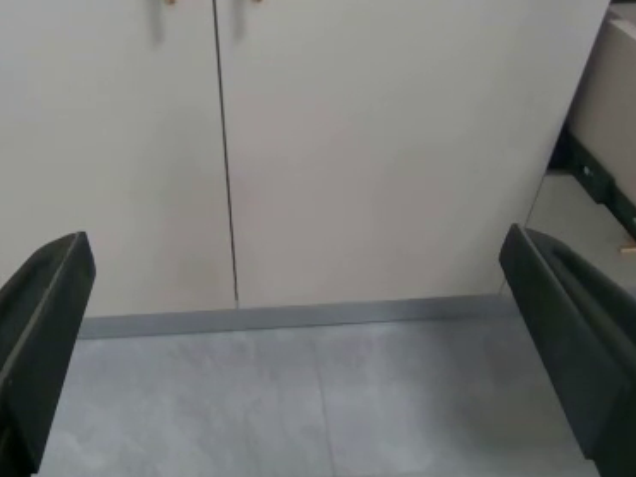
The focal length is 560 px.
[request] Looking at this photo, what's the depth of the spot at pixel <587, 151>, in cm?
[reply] 72.4
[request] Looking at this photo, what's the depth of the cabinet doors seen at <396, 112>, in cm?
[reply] 68.4
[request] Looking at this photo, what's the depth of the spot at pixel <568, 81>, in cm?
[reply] 69.4
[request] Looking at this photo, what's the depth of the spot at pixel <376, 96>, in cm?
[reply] 66.8
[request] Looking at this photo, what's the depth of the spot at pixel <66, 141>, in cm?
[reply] 64.0
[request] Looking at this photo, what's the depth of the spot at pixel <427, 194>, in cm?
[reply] 77.9
